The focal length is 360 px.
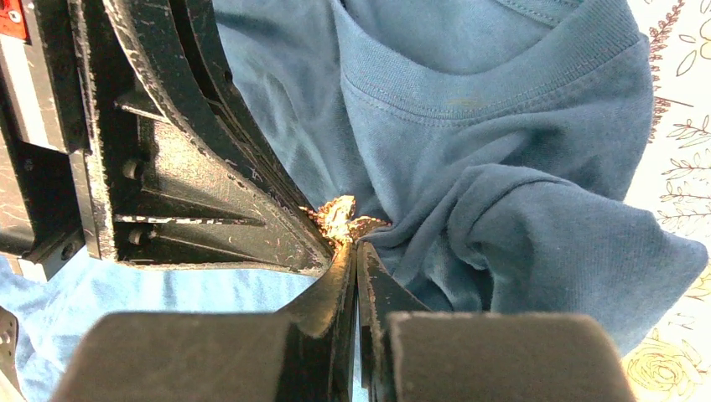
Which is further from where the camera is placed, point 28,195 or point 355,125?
point 355,125

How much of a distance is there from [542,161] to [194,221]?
126 millimetres

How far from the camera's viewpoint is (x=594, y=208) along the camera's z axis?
0.322ft

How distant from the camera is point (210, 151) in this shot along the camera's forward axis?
0.107 meters

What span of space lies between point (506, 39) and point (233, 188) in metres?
0.117

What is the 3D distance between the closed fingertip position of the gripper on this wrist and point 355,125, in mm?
52

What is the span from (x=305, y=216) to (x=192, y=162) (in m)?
0.044

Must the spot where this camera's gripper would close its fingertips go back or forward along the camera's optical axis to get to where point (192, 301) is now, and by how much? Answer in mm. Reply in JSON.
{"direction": "forward", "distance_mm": 104}

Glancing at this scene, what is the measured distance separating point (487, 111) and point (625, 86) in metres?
0.043

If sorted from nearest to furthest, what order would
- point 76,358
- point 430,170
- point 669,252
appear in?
1. point 76,358
2. point 669,252
3. point 430,170

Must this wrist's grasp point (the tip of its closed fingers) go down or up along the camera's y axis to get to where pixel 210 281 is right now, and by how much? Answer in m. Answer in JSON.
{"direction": "down", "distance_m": 0.033}

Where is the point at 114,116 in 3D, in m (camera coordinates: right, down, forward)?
(-0.067, -0.024, 0.099)

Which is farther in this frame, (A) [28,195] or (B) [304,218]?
(B) [304,218]

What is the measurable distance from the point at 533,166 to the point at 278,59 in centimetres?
13.2

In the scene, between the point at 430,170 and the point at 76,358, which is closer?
the point at 76,358

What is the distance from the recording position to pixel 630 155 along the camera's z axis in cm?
12.3

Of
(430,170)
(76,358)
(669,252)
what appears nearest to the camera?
(76,358)

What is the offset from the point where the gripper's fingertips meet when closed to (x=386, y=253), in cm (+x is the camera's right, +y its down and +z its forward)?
(1.2, 0.2, 0.2)

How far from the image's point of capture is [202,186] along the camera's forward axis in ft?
0.408

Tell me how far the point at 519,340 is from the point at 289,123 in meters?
0.177

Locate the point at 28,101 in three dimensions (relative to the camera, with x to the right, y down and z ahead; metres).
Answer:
(-0.079, -0.025, 0.086)

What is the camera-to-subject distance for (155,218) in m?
0.122

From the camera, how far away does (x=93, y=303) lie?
287 millimetres

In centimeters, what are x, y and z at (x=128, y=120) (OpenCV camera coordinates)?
(-6.7, -2.5, 10.4)

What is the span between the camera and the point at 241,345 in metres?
0.032

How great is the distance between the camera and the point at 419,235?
142 mm

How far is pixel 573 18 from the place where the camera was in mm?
121
